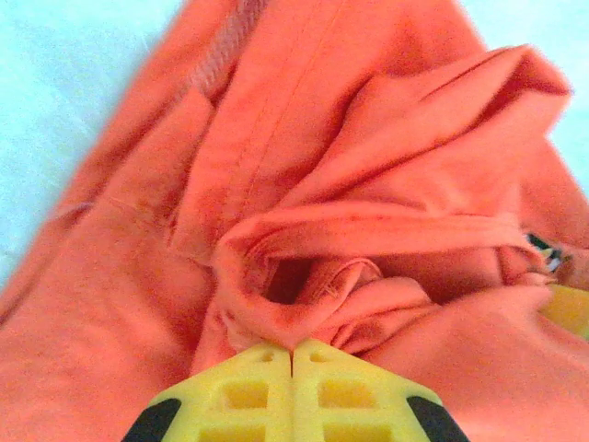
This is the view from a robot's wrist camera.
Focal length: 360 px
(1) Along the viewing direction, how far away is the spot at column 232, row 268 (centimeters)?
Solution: 9.9
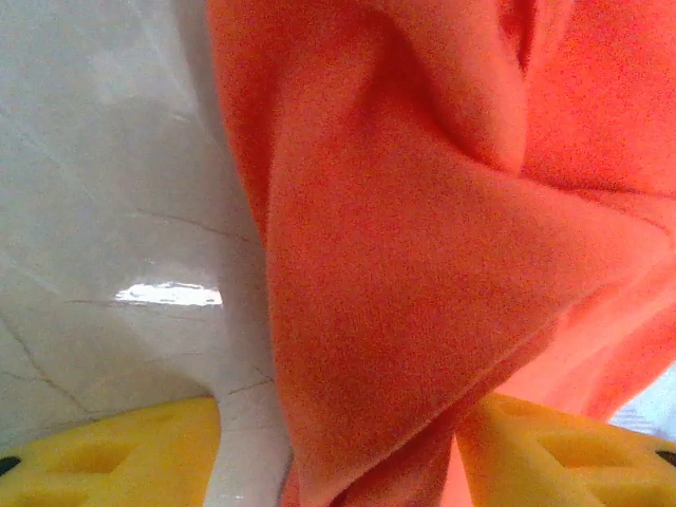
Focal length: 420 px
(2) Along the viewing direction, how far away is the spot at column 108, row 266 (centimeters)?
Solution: 6.2
